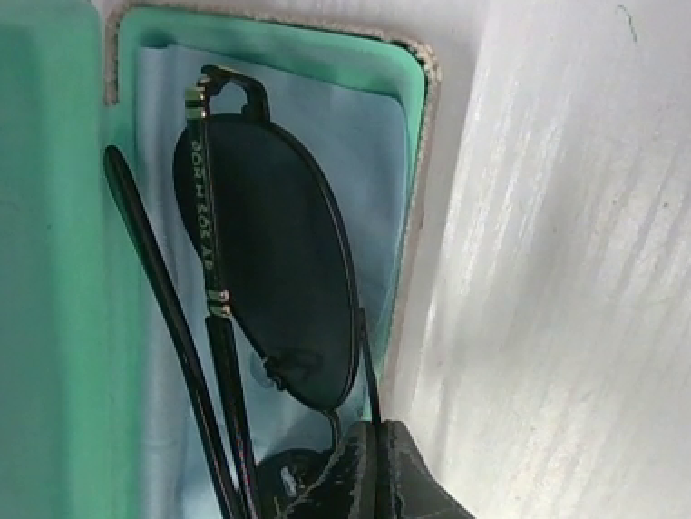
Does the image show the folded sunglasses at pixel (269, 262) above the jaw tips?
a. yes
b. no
a. yes
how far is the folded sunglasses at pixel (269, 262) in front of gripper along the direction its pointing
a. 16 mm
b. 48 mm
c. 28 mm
c. 28 mm
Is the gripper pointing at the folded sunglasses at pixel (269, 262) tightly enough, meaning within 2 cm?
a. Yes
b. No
b. No
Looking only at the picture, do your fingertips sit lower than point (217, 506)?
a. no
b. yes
a. no
